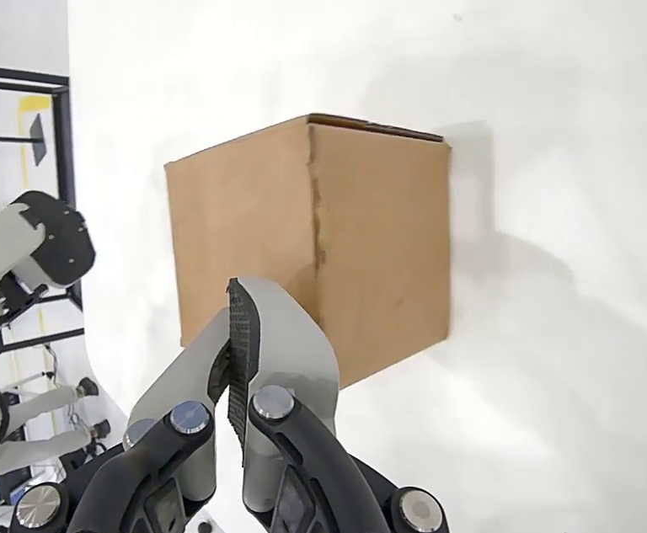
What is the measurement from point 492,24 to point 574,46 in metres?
0.030

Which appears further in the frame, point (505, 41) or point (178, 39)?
point (178, 39)

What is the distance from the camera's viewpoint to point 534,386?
163 millimetres

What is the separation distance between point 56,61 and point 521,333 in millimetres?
2820

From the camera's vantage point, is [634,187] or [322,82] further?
[322,82]

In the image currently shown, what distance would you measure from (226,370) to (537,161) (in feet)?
0.425

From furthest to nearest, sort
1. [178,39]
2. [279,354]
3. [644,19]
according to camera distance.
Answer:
[178,39], [644,19], [279,354]

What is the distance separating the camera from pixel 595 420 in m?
0.152

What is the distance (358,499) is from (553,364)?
12.2cm

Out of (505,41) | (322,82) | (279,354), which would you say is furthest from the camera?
(322,82)

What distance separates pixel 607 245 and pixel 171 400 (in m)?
0.144

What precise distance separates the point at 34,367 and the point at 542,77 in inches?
168.13

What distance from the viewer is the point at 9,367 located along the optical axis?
3225 millimetres

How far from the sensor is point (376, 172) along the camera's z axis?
14.4 cm

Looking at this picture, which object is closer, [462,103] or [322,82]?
[462,103]

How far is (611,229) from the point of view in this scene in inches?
5.69

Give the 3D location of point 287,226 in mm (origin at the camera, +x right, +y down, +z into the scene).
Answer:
(-13, -12, 131)

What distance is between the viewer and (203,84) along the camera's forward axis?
26.9 centimetres

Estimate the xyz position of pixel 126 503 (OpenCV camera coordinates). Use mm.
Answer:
(-32, 38, 58)

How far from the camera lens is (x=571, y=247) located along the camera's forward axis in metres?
0.152

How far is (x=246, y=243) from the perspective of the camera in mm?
141

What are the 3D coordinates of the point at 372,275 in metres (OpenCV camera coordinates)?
(0.015, 0.004, 0.146)

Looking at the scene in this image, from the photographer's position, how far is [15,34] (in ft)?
8.305
